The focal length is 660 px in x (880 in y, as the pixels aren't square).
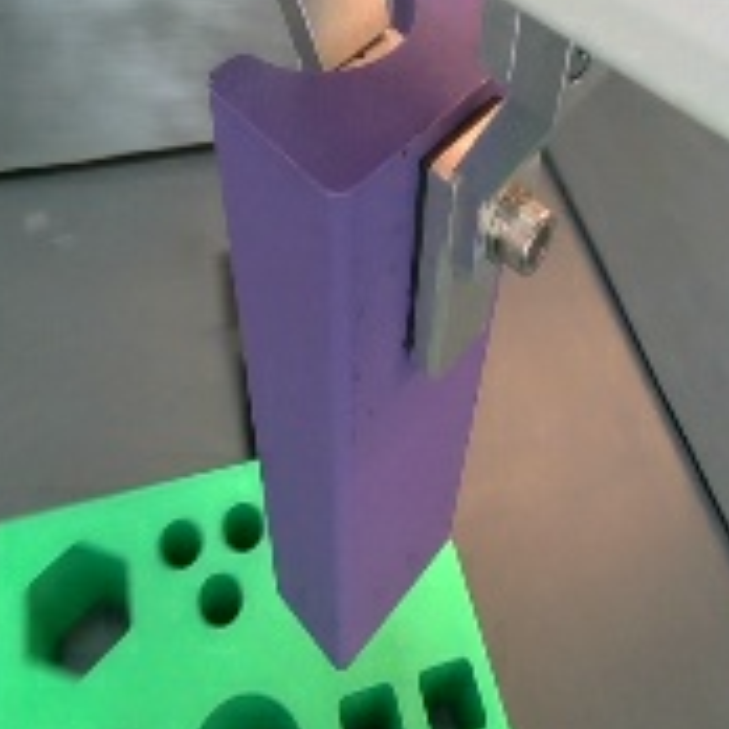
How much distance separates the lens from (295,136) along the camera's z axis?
11.7cm

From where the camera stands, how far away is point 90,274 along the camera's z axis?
47.2 centimetres

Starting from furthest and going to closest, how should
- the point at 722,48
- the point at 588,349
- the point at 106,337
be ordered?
the point at 588,349 > the point at 106,337 > the point at 722,48

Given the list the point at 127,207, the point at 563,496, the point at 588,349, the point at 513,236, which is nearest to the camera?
the point at 513,236

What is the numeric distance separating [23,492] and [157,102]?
0.864ft

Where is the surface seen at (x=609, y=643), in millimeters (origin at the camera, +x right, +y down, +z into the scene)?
(140, 120, 368)

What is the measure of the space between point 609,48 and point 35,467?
0.401m

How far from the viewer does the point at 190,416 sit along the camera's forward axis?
0.420 meters

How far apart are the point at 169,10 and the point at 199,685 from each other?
40.2cm

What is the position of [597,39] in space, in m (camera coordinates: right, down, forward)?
(0.024, -0.025, 0.070)

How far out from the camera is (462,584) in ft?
1.065

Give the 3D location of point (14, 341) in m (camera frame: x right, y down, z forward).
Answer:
(-0.235, -0.012, 0.438)

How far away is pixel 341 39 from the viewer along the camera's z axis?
13.6 centimetres

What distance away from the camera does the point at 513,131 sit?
4.39 inches

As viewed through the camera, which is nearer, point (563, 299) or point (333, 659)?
point (333, 659)

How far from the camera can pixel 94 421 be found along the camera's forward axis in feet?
1.353

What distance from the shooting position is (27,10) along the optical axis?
20.04 inches

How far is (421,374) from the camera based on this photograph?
162 millimetres

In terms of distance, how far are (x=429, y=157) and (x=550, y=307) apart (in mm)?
393

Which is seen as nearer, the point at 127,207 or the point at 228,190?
the point at 228,190

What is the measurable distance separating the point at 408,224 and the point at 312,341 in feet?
0.087

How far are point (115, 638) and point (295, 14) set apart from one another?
0.293 m

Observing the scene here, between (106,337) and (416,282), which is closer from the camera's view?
(416,282)
